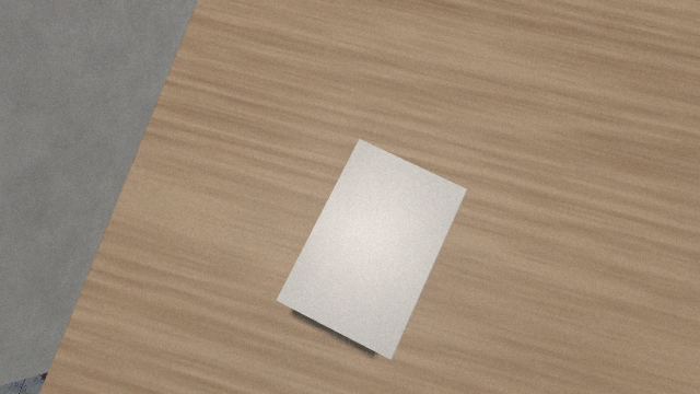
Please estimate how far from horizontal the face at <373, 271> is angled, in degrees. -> 0°
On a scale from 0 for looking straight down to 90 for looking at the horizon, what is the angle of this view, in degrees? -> 12°
